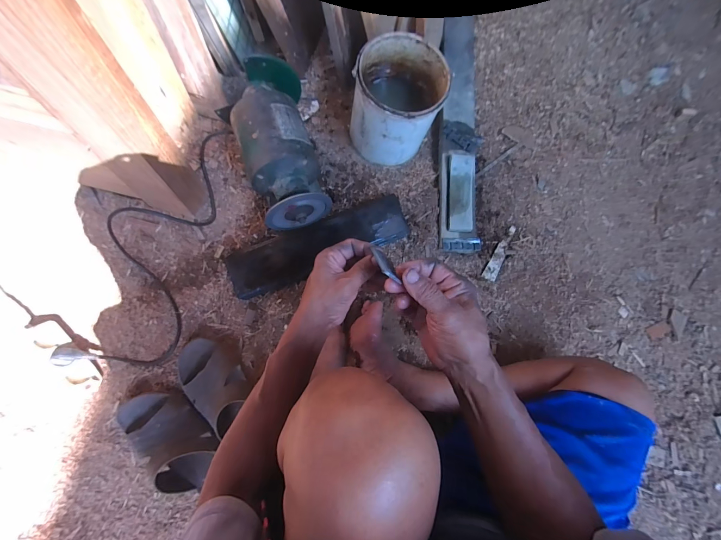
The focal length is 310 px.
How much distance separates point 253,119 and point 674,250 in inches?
38.19

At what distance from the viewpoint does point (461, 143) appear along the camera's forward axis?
707 millimetres

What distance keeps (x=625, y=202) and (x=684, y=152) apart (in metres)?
0.238

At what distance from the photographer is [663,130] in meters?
0.808

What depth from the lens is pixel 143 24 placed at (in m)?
0.508

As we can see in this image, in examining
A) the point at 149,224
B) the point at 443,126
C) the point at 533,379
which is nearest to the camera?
the point at 533,379

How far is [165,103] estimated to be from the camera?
0.609 m

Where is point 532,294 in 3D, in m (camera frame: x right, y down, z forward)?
(0.379, 0.055, 0.676)

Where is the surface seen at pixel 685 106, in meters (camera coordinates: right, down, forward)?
(0.883, -0.445, 0.830)

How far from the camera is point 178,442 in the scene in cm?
55.1

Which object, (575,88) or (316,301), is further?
(575,88)

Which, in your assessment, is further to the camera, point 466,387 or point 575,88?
point 575,88

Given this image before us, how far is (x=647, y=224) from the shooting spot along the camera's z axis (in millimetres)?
740

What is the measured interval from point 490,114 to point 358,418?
823 mm

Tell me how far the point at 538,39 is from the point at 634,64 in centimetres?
29.1

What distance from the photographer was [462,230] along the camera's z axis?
0.664 meters

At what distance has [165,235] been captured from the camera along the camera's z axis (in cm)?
65.2

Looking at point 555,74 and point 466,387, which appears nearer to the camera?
point 466,387

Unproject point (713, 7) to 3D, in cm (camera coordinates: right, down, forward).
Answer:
(103.1, -76.9, 89.4)

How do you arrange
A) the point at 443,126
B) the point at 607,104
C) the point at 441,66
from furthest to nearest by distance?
the point at 607,104 > the point at 443,126 > the point at 441,66

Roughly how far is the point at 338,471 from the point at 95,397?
663 mm

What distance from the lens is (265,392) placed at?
0.365 m

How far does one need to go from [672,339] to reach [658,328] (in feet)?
0.109
